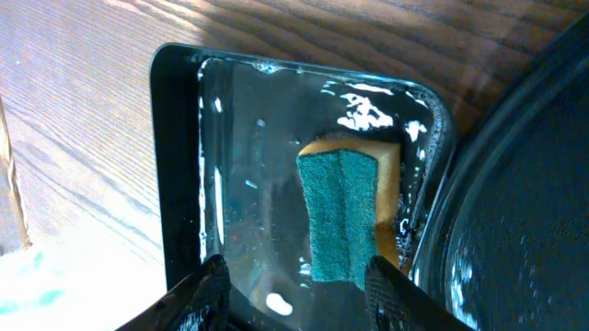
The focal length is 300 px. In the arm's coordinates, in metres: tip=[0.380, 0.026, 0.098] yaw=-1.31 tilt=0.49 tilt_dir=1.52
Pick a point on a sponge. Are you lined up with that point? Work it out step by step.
Sponge: at (348, 166)
Going straight down, the gripper lands at: (359, 191)
Offset right in the picture ≈ -0.008 m
Offset up in the picture ≈ 0.012 m
Picture right, in the arm's axes = (cos(yaw), sin(yaw)) = (cos(-1.31), sin(-1.31)) = (0.258, -0.966)
Picture up, in the arm's axes = (-sin(yaw), cos(yaw)) = (0.966, 0.258)
Move = offset right * picture right + offset up * picture up = -0.008 * (0.258, -0.966) + 0.012 * (0.966, 0.258) = (0.010, 0.011) m
New position = tip + move = (0.380, 0.026) + (0.010, 0.011) = (0.390, 0.037) m
Distance to move = sqrt(0.010^2 + 0.011^2) = 0.015 m
Lined up (within 0.02 m)? 0.015 < 0.02, so yes
